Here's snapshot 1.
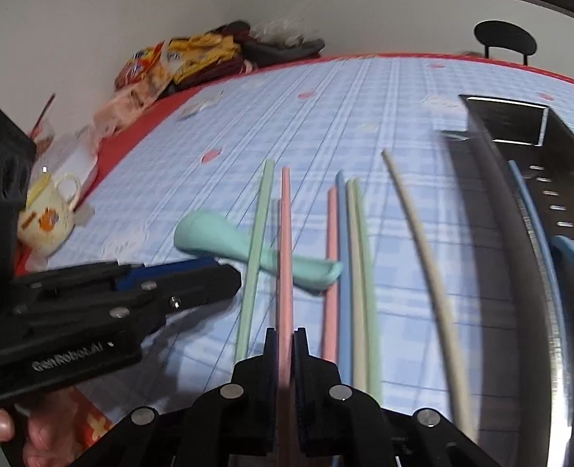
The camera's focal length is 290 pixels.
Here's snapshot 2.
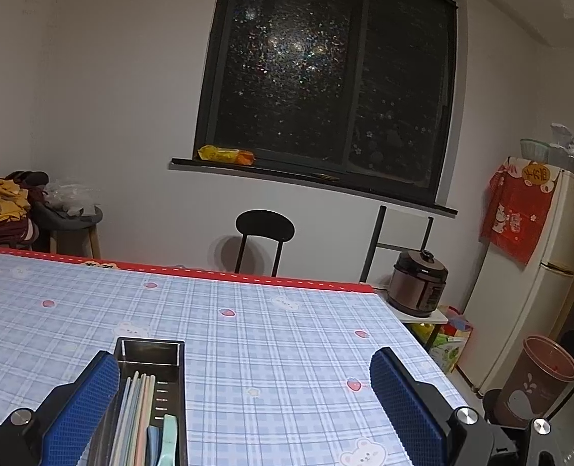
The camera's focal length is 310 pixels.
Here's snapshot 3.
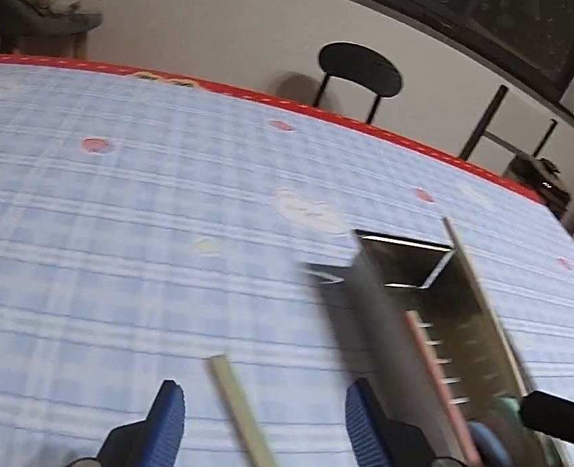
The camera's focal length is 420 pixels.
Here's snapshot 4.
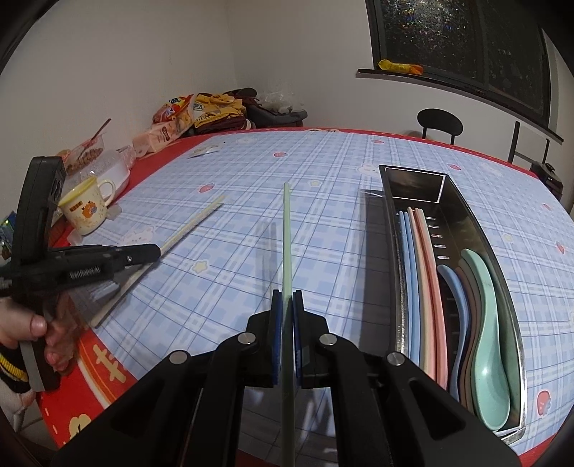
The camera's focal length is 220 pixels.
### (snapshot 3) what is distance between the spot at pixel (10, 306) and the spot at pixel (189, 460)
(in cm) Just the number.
12.4

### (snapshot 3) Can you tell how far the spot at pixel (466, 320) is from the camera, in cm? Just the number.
27.9

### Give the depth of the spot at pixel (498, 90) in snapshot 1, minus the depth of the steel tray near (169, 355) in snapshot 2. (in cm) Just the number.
-12.4

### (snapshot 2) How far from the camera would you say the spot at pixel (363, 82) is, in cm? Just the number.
151.0

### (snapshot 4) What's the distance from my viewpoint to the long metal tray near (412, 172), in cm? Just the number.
22.9

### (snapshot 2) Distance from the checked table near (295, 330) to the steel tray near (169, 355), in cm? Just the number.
24.6

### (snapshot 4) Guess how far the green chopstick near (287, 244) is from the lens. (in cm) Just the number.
15.4

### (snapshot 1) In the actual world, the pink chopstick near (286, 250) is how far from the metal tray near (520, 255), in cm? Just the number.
12.6

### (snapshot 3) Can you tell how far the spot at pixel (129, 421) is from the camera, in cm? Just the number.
16.3

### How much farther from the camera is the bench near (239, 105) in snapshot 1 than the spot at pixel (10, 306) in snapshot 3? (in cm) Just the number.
23.6

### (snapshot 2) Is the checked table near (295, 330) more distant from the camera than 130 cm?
no

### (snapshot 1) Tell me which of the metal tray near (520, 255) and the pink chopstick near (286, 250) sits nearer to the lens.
metal tray

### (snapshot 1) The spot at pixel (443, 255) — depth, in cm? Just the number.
14.6

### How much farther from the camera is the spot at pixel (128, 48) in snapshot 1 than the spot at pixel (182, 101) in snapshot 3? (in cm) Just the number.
25.6

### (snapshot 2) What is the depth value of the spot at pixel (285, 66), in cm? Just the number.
139.9

